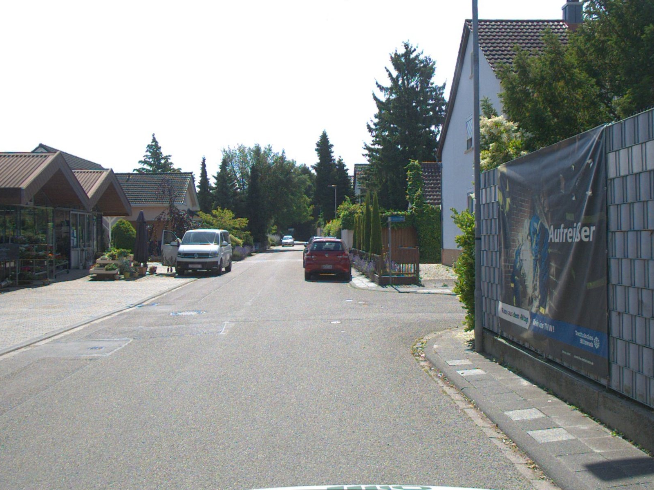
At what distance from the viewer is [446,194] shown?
30.3m

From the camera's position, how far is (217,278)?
2648 centimetres

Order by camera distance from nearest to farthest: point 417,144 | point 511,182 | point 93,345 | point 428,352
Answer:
point 511,182 → point 428,352 → point 93,345 → point 417,144

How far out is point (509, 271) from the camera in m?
7.88

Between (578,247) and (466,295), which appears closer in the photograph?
(578,247)

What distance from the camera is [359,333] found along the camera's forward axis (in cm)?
1072

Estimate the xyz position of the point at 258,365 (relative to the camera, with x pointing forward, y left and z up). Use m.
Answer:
(8.10, 0.84, -1.41)

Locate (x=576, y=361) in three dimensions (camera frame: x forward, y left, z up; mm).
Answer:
(6002, -2284, -1018)

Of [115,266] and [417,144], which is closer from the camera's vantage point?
[115,266]

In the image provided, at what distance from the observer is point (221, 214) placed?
55.6m

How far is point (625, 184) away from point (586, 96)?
5.30m

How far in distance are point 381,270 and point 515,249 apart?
1399 cm

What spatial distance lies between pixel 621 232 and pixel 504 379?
229 centimetres

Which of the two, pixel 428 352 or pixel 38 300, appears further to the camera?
pixel 38 300

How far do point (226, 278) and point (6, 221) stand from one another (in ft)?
27.0

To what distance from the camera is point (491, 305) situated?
881 centimetres

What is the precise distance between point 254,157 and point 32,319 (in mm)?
59278

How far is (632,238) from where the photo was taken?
16.3ft

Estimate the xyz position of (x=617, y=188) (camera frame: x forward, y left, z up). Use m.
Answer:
(5.18, -2.30, 0.43)

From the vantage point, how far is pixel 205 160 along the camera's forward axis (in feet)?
222

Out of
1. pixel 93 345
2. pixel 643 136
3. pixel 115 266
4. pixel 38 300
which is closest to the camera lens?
pixel 643 136

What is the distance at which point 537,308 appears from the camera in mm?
7032

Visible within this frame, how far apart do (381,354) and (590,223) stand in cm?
387
